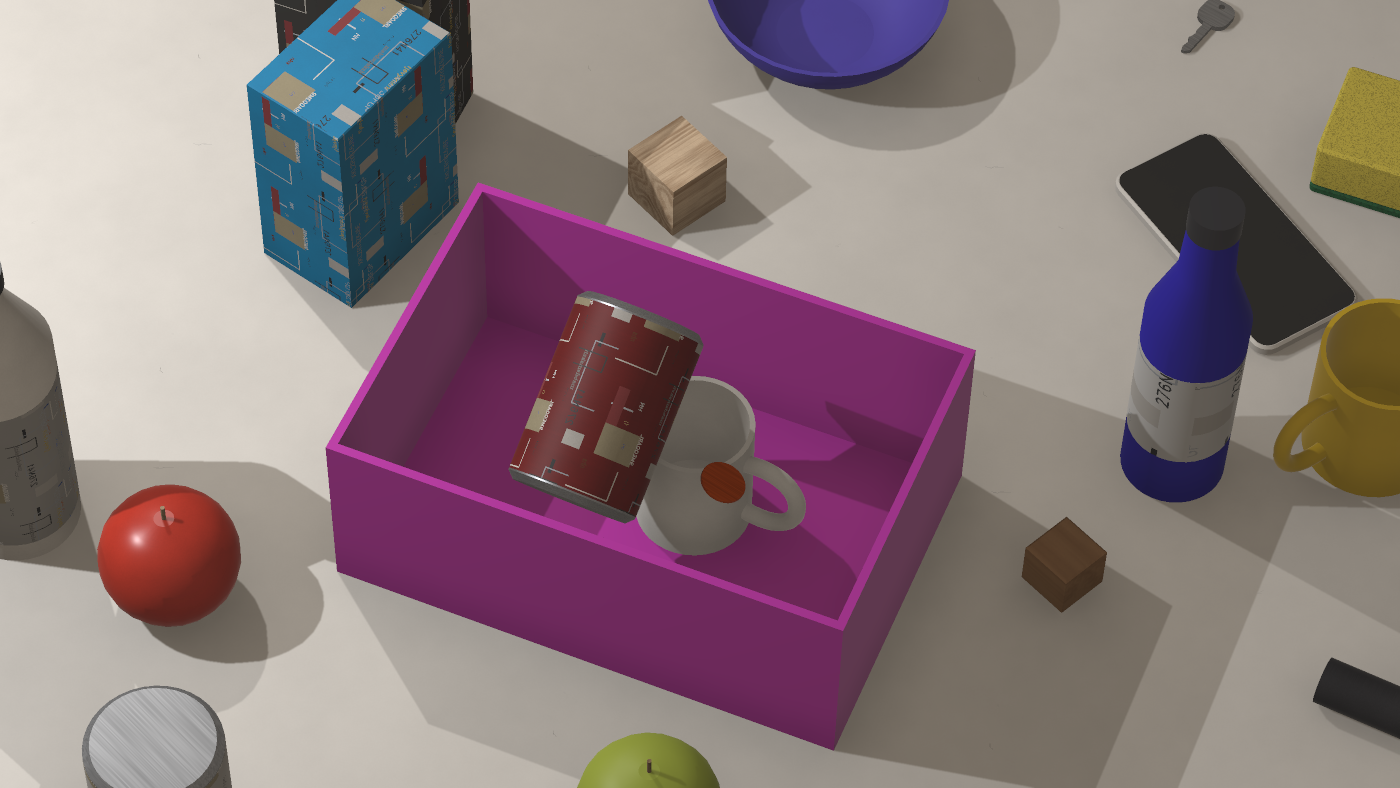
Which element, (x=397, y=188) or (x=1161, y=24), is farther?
(x=1161, y=24)

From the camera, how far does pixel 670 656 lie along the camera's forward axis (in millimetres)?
2370

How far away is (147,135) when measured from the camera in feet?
8.618

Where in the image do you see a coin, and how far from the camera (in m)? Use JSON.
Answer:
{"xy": [722, 482], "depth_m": 2.377}

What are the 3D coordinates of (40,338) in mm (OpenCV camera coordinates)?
(-353, -30, 2330)

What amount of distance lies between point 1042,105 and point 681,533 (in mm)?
401

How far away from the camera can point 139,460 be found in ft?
8.154

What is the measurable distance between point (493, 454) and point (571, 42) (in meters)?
0.316

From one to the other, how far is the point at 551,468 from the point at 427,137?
277 mm

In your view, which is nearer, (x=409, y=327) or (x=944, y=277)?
(x=409, y=327)

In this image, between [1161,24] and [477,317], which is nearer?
[477,317]

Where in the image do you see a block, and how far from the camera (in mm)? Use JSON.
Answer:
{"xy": [1064, 564], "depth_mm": 2414}

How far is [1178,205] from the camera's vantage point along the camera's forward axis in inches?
102.24

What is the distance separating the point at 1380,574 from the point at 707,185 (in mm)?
458

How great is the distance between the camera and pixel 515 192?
8.548ft

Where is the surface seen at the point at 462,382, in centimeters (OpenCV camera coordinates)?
(-13.8, -0.7, 251.8)

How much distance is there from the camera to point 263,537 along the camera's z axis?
2455 millimetres

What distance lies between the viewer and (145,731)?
225.0cm

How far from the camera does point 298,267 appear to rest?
2.559 m
